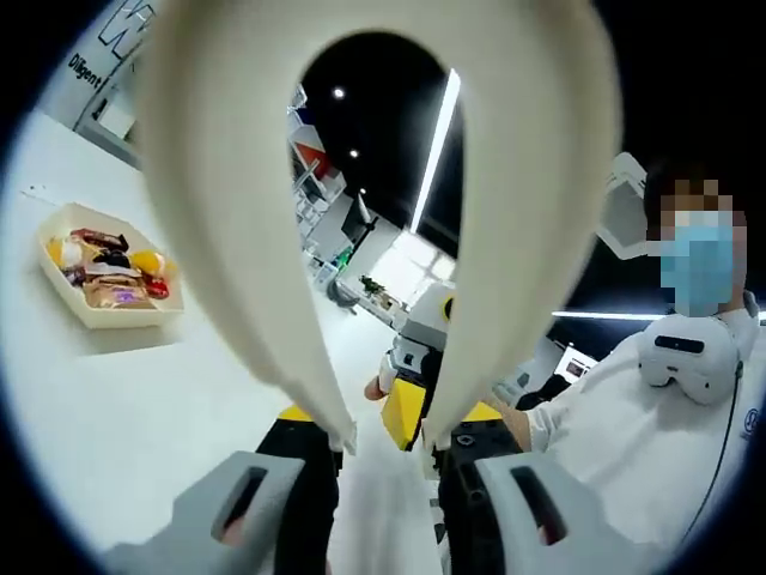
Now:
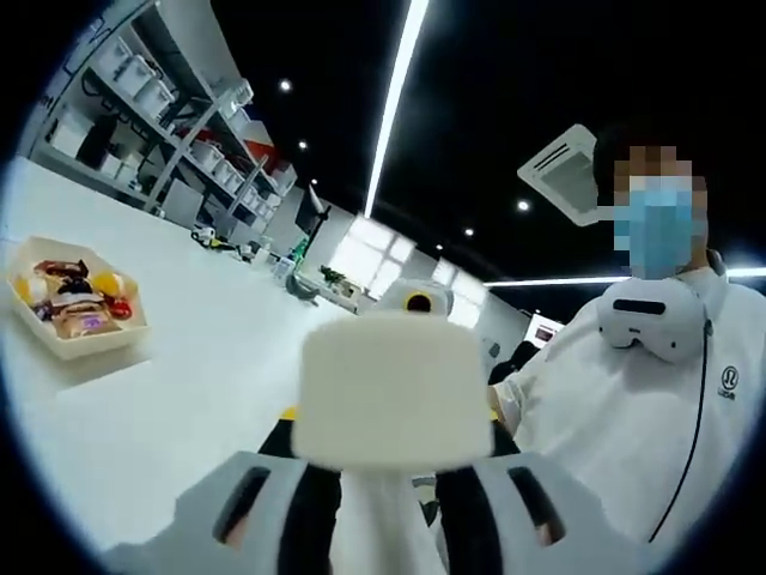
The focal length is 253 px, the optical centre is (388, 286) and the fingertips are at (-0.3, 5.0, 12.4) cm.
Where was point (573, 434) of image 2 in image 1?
[599, 470]
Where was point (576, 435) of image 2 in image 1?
[602, 472]
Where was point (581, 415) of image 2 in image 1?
[609, 451]
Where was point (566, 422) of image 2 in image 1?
[594, 457]
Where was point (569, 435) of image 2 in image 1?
[594, 471]
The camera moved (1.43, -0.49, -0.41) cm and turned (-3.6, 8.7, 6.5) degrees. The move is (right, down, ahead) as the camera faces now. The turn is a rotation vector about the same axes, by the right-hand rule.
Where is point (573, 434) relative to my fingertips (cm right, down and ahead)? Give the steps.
In image 1: (599, 470)
Lens distortion: too large to triangulate
Depth by eye: about 19.6 cm
Right of the camera: about 21.5 cm
Down from the camera: about 17.1 cm
Offset = (right, down, depth) - fingertips = (21.5, 17.1, 19.6) - (-0.3, 5.0, 12.4) = (21.8, 12.1, 7.2) cm
Between the fingers? no
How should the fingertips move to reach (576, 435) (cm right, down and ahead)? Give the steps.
In image 1: (602, 472)
Lens distortion: too large to triangulate
Depth by eye: about 19.1 cm
Right of the camera: about 21.5 cm
Down from the camera: about 17.0 cm
Offset = (right, down, depth) - fingertips = (21.5, 17.0, 19.1) - (-0.3, 5.0, 12.4) = (21.8, 12.0, 6.7) cm
Between the fingers? no
